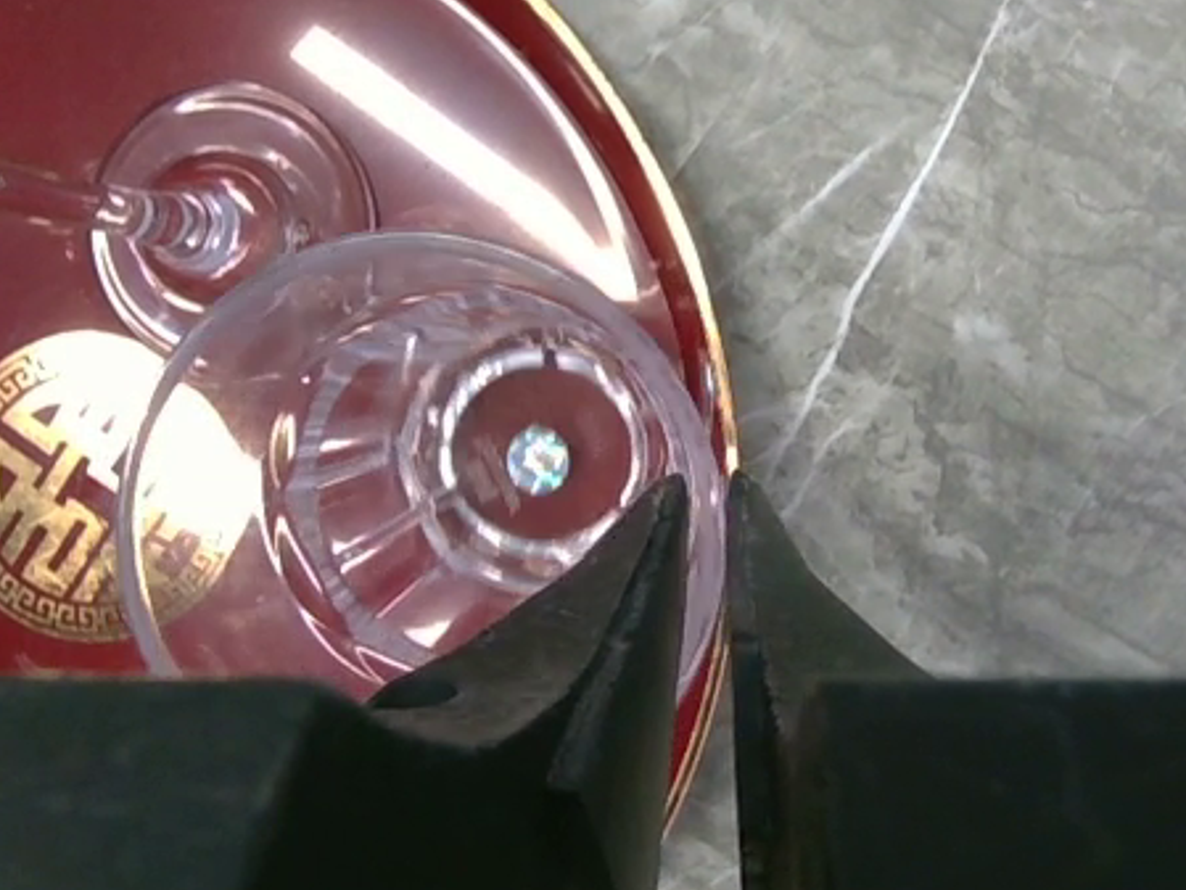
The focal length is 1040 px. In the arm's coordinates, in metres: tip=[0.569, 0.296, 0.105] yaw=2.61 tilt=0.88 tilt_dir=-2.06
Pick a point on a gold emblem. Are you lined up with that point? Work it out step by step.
Gold emblem: at (43, 431)
Going straight down, the gripper lands at: (729, 471)
Offset right in the picture: about -0.159 m
Offset up in the picture: about 0.005 m
Picture right, in the arm's axes = (cos(yaw), sin(yaw)) = (cos(2.61), sin(2.61)) = (-0.862, 0.507)
Picture up, in the arm's axes = (-sin(yaw), cos(yaw)) = (-0.507, -0.862)
Move = offset right * picture right + offset up * picture up = -0.159 * (-0.862, 0.507) + 0.005 * (-0.507, -0.862) = (0.135, -0.085) m
Target = tip + move = (0.569, 0.296) + (0.135, -0.085) = (0.704, 0.211) m
Distance to move = sqrt(0.135^2 + (-0.085)^2) = 0.160 m
Lined up (within 0.02 m)? 0.160 >= 0.02, so no
